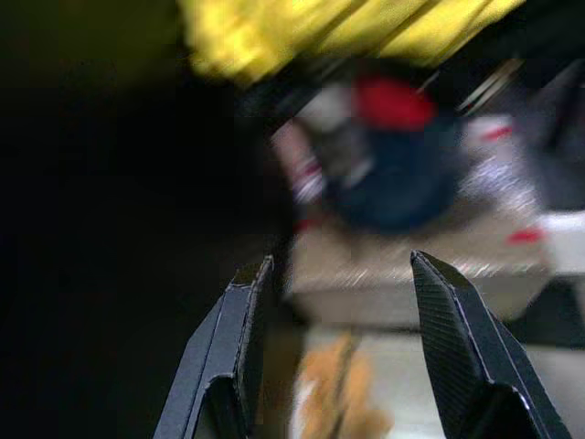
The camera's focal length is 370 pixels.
The depth of the spot at pixel (531, 287) is 20.4 inches.
From where the picture was taken, the spot at pixel (430, 300) is about 3.7 inches away.
In this photo, of the spot at pixel (466, 224) and the spot at pixel (340, 344), the one closer to the camera is the spot at pixel (466, 224).
The range from the camera to the spot at pixel (467, 187) is 21.0 inches.
The spot at pixel (494, 178) appears at a camera distance of 20.7 inches.
